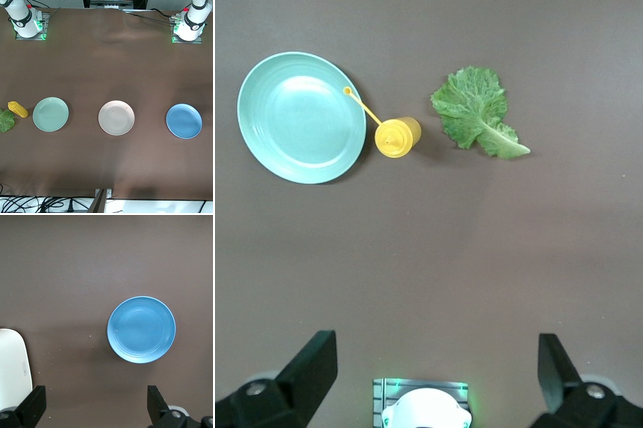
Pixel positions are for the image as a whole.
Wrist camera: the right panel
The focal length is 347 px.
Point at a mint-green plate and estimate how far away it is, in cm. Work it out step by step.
Location: (301, 117)
Edge pixels: (259, 160), (344, 74)
Span in the image = √((344 - 259)² + (160 - 74)²) = 121 px
True span ≈ 19.7 cm
Distance from the camera = focal length · true span / span in the image = 347 · 19.7 / 121 = 56.5 cm
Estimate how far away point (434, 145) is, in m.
0.576
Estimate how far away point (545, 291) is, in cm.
65.6
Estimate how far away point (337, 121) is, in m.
0.556
